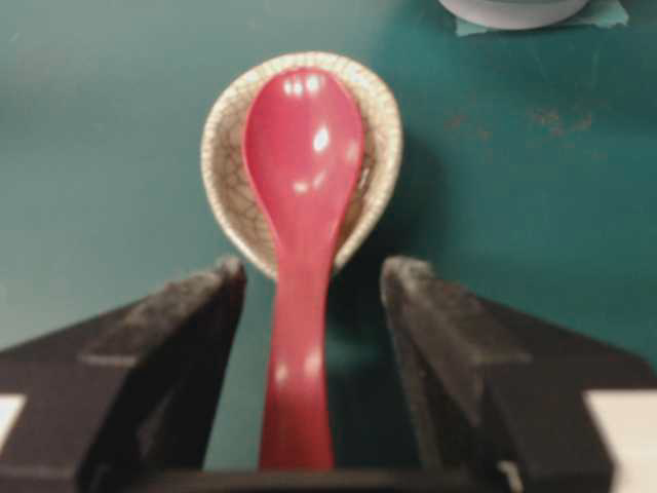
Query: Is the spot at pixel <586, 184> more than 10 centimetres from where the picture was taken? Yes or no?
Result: yes
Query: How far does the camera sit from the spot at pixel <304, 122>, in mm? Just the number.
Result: 224
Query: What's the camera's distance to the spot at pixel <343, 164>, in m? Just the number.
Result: 0.210
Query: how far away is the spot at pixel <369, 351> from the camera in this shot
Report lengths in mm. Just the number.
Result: 197
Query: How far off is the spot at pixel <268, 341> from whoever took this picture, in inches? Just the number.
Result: 8.0
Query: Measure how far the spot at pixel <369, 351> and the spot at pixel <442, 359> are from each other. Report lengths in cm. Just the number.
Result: 8.6
